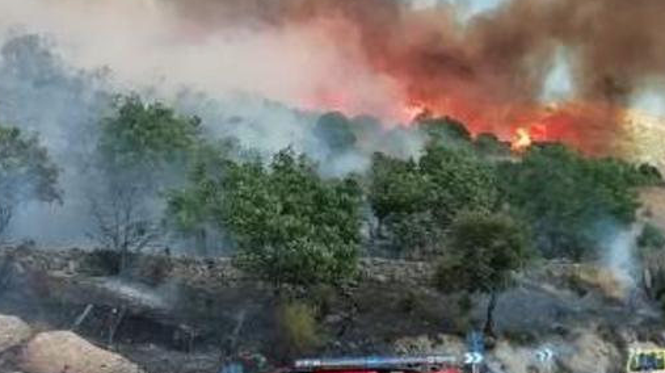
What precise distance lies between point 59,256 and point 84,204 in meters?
17.2

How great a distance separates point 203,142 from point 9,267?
28.6 m

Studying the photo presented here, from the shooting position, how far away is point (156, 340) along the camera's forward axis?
128ft

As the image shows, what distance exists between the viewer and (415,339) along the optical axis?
2138 inches

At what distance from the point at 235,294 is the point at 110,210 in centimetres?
1037

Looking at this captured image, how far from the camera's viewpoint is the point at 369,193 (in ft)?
233

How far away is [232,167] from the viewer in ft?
165

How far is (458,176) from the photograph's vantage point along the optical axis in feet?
232

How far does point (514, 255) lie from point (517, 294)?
1189 centimetres

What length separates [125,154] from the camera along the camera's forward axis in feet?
182

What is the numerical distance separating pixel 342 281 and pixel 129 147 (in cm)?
1319

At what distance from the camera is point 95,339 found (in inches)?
1391

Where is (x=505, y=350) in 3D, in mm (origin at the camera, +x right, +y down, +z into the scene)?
(7810, 7395, 56817)

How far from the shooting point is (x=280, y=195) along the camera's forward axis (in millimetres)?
47148

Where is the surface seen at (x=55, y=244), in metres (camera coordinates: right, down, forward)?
(-12.97, 2.74, 58.05)

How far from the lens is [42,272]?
4148cm

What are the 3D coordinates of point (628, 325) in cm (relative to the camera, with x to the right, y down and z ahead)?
(1660, 778, 7083)

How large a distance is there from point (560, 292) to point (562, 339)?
11.8 metres
